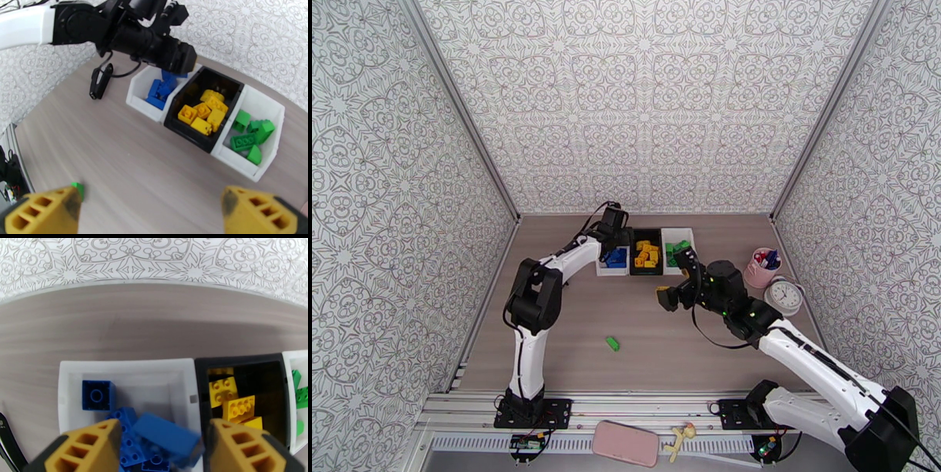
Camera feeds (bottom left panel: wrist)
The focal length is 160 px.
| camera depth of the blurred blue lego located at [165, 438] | 93 mm. |
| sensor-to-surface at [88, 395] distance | 149 mm. |
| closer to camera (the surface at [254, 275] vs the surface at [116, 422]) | The surface at [116, 422]. |
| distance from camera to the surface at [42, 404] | 171 mm. |
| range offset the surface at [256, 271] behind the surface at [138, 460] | 124 mm. |
